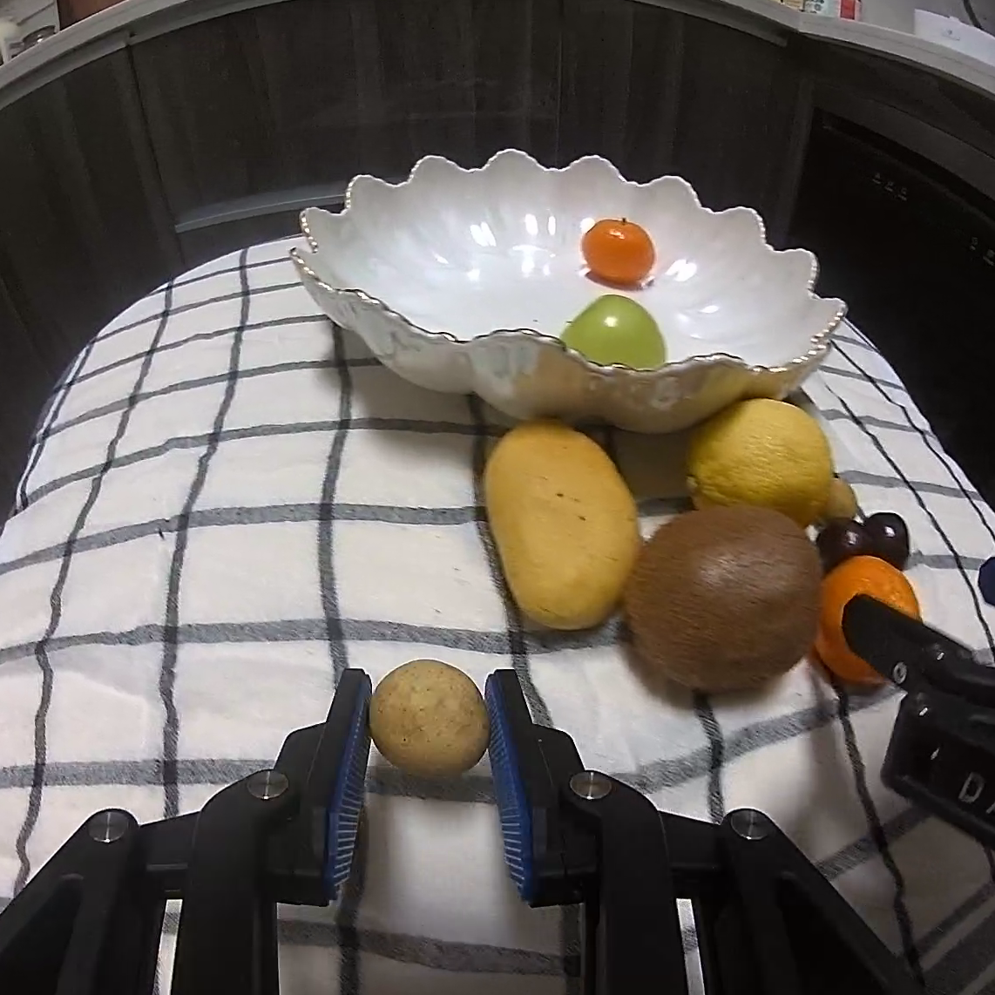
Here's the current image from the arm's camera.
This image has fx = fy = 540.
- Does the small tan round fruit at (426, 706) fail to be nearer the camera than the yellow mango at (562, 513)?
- No.
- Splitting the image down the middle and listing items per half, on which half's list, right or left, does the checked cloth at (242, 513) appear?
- Left.
